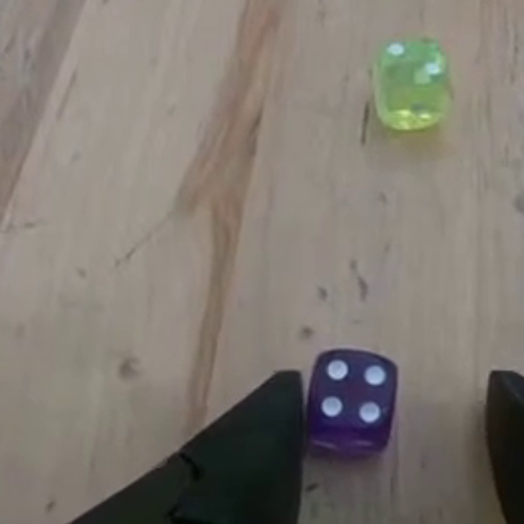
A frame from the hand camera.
In the real world, how wide is the small yellow-green die seen at x=411, y=80? Answer in mm. Roughly 15 millimetres
Which of the small yellow-green die seen at x=411, y=80 and the small purple die seen at x=351, y=405 is at the front, depth-wise? The small purple die
